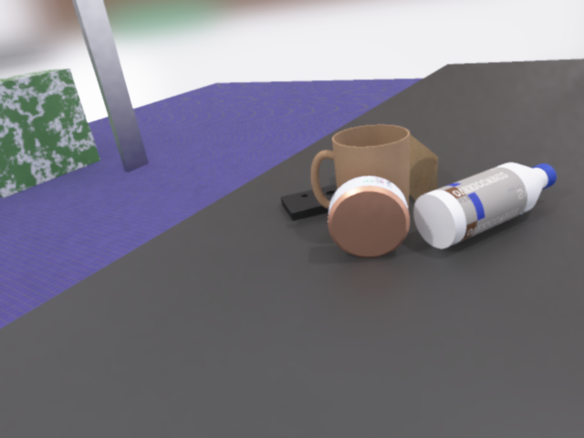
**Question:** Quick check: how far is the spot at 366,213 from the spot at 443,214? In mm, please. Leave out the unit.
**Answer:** 80

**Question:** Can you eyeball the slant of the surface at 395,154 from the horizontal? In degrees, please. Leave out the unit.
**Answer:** 90

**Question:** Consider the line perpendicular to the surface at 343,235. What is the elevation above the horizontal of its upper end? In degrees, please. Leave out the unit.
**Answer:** 0

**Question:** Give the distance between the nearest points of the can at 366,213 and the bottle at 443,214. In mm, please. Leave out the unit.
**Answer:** 17

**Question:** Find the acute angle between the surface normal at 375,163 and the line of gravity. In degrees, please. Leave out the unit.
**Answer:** 89

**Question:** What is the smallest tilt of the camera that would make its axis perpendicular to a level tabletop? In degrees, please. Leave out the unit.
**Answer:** 64

